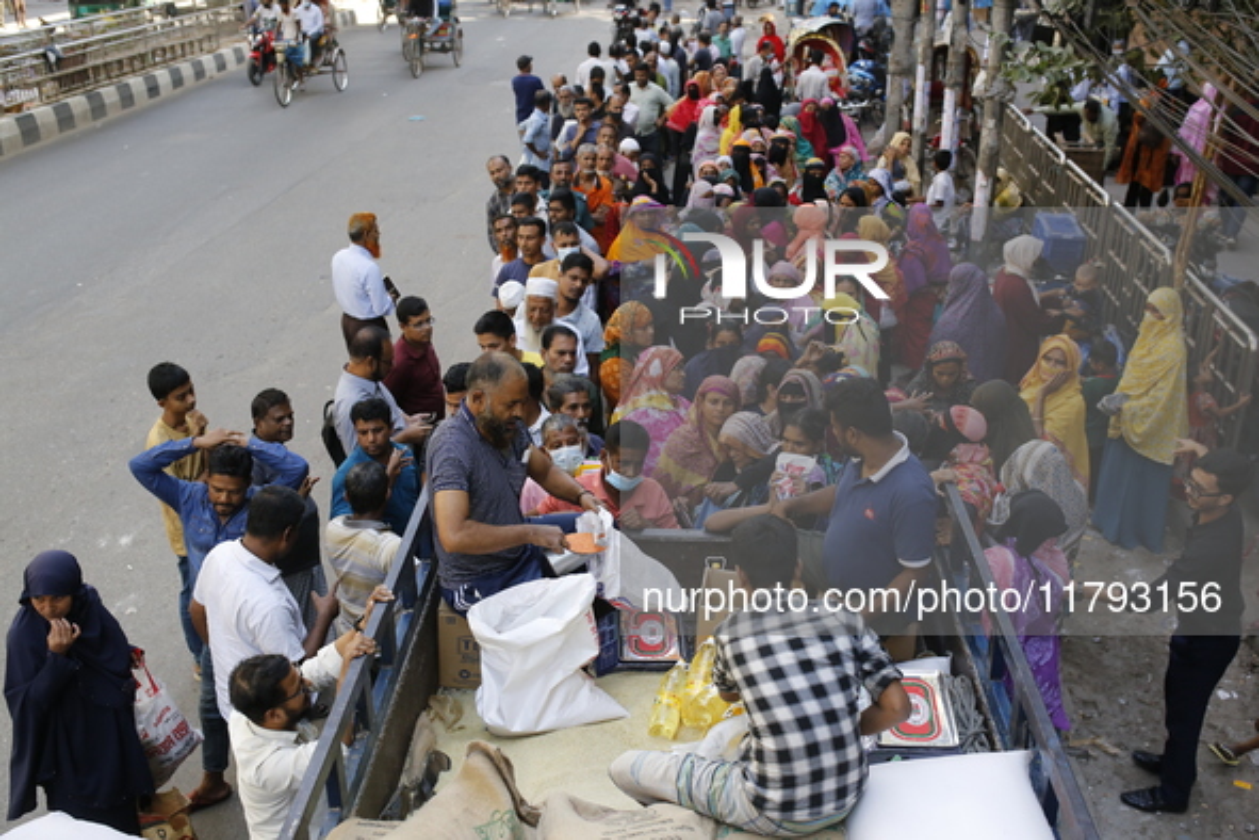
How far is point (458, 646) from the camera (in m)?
4.090
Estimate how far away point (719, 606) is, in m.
4.059
